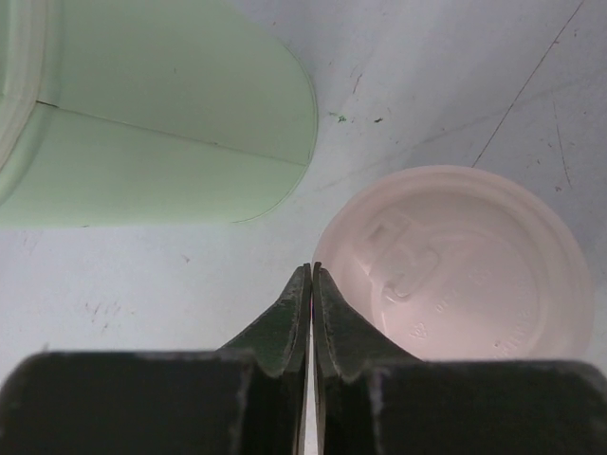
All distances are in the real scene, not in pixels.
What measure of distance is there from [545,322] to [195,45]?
146 mm

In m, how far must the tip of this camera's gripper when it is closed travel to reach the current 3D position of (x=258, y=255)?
0.08

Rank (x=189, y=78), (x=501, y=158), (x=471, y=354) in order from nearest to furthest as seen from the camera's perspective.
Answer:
(x=189, y=78) < (x=471, y=354) < (x=501, y=158)

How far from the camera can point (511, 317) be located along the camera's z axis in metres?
0.14

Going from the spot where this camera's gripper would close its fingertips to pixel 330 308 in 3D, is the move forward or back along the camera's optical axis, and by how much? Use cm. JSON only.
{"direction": "back", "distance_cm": 4.8}

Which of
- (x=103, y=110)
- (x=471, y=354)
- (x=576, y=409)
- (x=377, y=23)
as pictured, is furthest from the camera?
(x=377, y=23)

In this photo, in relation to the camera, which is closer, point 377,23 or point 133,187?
point 133,187

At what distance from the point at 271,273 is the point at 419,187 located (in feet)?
0.35

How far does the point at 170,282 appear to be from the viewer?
0.25 metres

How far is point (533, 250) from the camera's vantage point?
0.13 metres

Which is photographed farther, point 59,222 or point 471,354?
point 471,354

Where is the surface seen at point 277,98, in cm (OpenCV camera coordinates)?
(-1.1, -5.4, 17.0)

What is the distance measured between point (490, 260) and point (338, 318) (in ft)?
0.24

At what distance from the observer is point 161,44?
4.41 inches

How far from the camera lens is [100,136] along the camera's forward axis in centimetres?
10.2

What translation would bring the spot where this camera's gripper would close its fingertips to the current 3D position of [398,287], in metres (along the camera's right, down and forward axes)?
(0.033, 0.006, 0.004)

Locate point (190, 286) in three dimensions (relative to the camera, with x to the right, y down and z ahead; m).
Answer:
(-0.067, 0.035, 0.245)

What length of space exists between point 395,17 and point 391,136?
55 mm

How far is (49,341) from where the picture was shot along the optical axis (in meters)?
0.31

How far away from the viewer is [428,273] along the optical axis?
148mm

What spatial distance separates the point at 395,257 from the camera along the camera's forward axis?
0.15 meters

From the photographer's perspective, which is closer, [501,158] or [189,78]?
[189,78]

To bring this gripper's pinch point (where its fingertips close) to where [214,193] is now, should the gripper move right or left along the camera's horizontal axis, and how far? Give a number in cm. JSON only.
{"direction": "left", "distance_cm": 3.8}

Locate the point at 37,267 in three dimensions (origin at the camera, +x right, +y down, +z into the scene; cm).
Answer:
(-19.9, 3.0, 30.9)

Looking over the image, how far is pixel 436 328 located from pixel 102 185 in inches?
4.82

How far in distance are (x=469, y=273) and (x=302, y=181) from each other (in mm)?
99

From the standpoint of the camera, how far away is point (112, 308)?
275 mm
